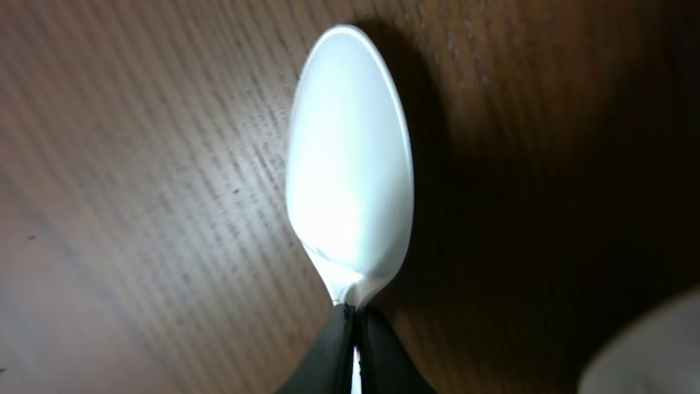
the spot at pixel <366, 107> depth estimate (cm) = 7.8
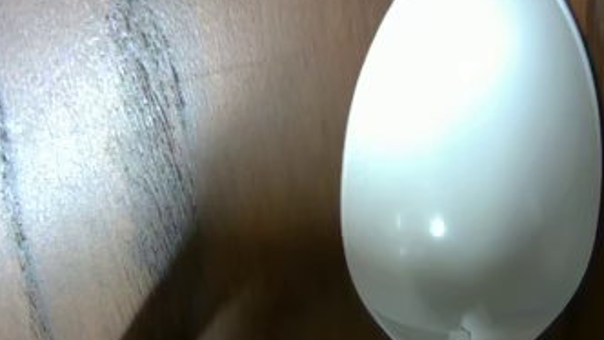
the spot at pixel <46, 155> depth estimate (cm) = 9.3
